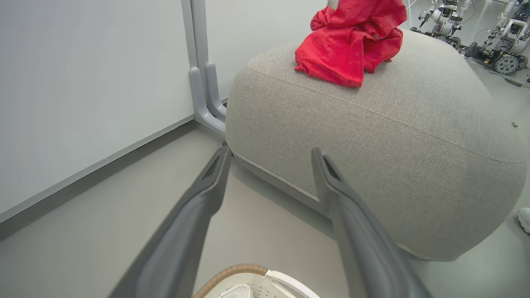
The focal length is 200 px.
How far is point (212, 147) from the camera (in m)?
0.682
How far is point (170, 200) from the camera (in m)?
0.513
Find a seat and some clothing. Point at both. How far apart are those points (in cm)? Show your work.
Seat: pixel (372, 157), depth ≈ 32.2 cm
Clothing: pixel (350, 45), depth ≈ 35.3 cm
Difference across the image ≈ 19.7 cm
Depth difference = 35.3 - 32.2 = 3.1 cm
Straight-line distance = √(difference across the image² + depth difference²) = √(19.7² + 3.1²) = 19.9 cm
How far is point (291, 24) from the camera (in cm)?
98.4
